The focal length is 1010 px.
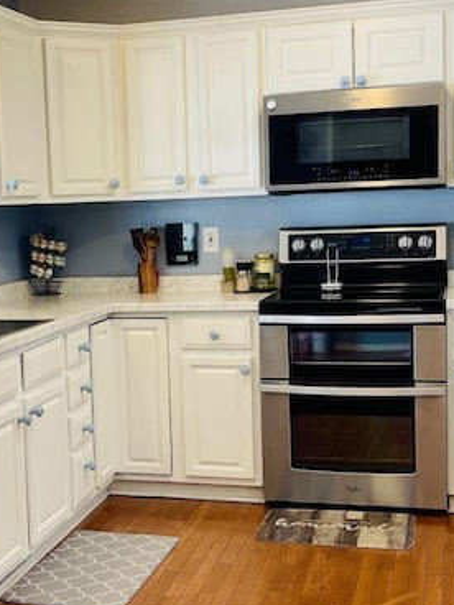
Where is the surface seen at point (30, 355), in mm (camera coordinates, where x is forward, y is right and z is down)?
(3560, -706, 192)

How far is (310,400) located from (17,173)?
1581 millimetres

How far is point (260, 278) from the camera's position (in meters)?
4.87

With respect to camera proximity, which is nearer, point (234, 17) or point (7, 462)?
point (7, 462)

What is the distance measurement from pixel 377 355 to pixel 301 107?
1.15 metres

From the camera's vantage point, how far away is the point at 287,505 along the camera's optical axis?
444 centimetres

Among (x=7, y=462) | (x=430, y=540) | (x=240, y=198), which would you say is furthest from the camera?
(x=240, y=198)

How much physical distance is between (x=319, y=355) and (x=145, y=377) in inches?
31.1

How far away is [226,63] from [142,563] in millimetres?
2272

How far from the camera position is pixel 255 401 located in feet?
14.4

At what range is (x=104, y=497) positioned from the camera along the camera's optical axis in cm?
459

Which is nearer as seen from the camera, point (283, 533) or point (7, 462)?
point (7, 462)

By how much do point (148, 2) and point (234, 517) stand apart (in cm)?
254

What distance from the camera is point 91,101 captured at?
4.67 m

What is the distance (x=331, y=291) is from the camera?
467 cm

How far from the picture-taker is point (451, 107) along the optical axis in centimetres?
443

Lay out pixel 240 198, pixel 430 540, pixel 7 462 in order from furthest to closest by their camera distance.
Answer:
pixel 240 198
pixel 430 540
pixel 7 462

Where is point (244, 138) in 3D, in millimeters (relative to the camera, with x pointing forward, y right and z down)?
(4652, 74, -750)

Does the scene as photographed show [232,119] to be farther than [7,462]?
Yes

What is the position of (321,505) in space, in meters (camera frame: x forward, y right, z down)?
(4.38, 0.40, 0.88)

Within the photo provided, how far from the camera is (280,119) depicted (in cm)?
455

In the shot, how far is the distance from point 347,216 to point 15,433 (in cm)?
211

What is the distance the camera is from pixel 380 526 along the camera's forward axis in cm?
415
